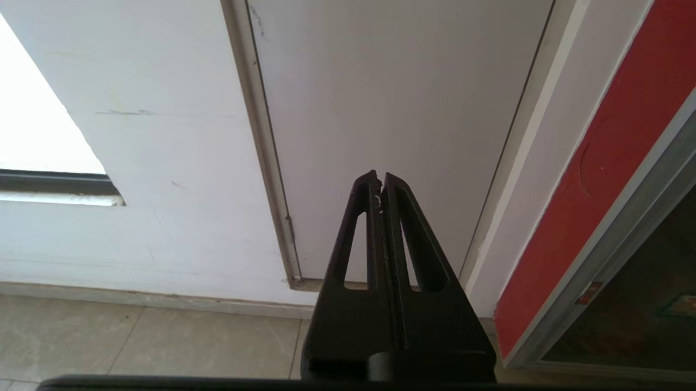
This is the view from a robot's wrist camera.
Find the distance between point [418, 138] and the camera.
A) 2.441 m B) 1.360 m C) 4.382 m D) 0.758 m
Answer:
D) 0.758 m
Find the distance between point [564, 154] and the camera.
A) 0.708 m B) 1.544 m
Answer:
A) 0.708 m
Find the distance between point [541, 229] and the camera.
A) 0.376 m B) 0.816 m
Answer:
B) 0.816 m
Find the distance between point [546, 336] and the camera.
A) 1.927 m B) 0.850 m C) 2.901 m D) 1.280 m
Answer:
B) 0.850 m
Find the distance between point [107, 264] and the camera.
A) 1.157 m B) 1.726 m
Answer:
A) 1.157 m
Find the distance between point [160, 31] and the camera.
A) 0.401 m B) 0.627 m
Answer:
B) 0.627 m
